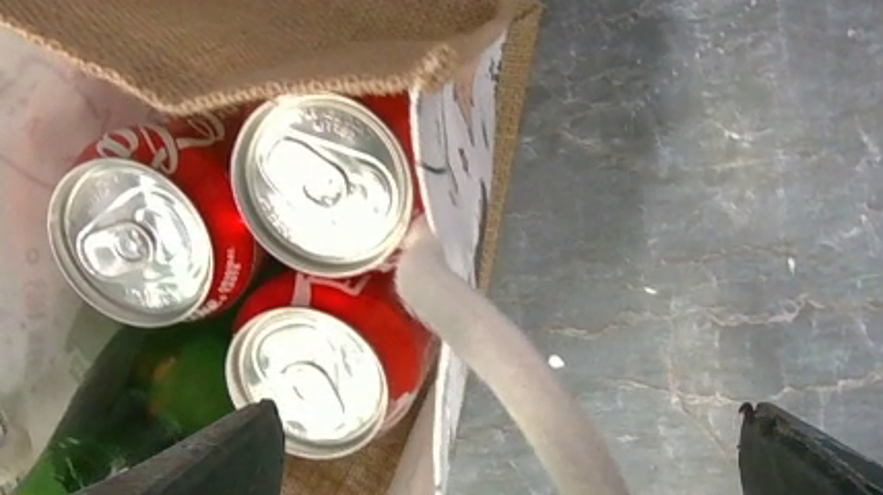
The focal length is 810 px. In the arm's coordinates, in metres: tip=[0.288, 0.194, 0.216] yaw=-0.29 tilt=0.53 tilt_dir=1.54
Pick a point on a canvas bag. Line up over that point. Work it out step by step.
Canvas bag: at (3, 333)
Going straight down, the gripper lands at: (583, 202)
Gap right in the picture ≈ -0.181 m
Gap up in the picture ≈ -0.023 m
Picture right, in the arm's axes = (cos(yaw), sin(yaw)) = (cos(-0.29), sin(-0.29)) = (0.958, -0.286)
Picture up, in the arm's axes = (-sin(yaw), cos(yaw)) = (0.286, 0.958)
Move = gap right * picture right + gap up * picture up = -0.181 * (0.958, -0.286) + (-0.023) * (0.286, 0.958) = (-0.180, 0.030) m
Goal = tip + move = (0.288, 0.194) + (-0.180, 0.030) = (0.108, 0.224) m
Distance to move = sqrt((-0.180)^2 + 0.030^2) = 0.182 m
Lined up to begin with (within 0.02 m)? 0.182 >= 0.02, so no
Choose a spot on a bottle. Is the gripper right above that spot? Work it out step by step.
Bottle: at (153, 388)
Going straight down, the gripper lands at: (583, 202)
Gap right in the picture ≈ -0.135 m
Gap up in the picture ≈ -0.043 m
Picture right, in the arm's axes = (cos(yaw), sin(yaw)) = (cos(-0.29), sin(-0.29)) = (0.958, -0.286)
Picture up, in the arm's axes = (-sin(yaw), cos(yaw)) = (0.286, 0.958)
Move = gap right * picture right + gap up * picture up = -0.135 * (0.958, -0.286) + (-0.043) * (0.286, 0.958) = (-0.142, -0.003) m
Goal = tip + move = (0.288, 0.194) + (-0.142, -0.003) = (0.146, 0.191) m
Distance to move = sqrt((-0.142)^2 + (-0.003)^2) = 0.142 m
Lined up (within 0.02 m)? 0.142 >= 0.02, so no
